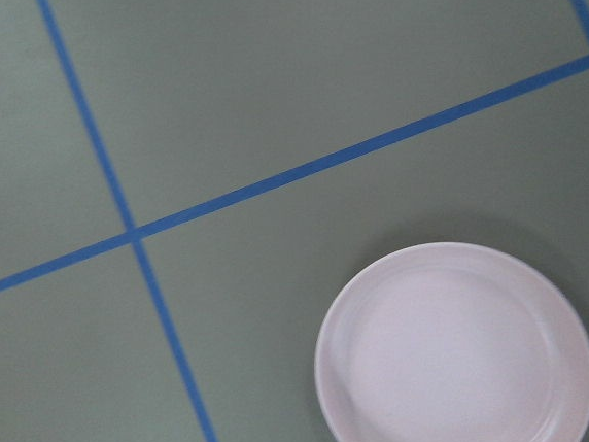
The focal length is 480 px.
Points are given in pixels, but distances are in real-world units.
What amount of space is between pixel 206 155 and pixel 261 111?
0.059m

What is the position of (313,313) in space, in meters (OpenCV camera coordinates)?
(0.016, 0.077, 0.395)

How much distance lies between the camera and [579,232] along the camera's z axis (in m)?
0.360

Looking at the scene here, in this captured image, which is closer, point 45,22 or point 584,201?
point 584,201

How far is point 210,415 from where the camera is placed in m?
0.412

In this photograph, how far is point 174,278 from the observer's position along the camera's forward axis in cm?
41.2

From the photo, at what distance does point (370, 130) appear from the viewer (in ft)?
1.256

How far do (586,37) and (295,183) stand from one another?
247 mm

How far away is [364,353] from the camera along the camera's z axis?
1.260ft

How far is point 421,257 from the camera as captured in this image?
14.19 inches

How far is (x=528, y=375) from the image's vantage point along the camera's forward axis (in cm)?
36.3

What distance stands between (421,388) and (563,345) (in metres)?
0.110

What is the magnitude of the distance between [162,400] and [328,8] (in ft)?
1.178

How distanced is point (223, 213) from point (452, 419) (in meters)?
0.246

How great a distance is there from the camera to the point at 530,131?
36.4 centimetres

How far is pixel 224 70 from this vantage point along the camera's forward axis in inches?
15.72

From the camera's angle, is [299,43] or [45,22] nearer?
[299,43]

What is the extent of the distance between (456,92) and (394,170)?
0.076m

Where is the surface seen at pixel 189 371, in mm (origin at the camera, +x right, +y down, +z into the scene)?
(-90, 130, 413)

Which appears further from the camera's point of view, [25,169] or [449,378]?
[25,169]

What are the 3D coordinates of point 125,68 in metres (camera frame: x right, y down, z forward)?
(-0.146, -0.132, 0.413)
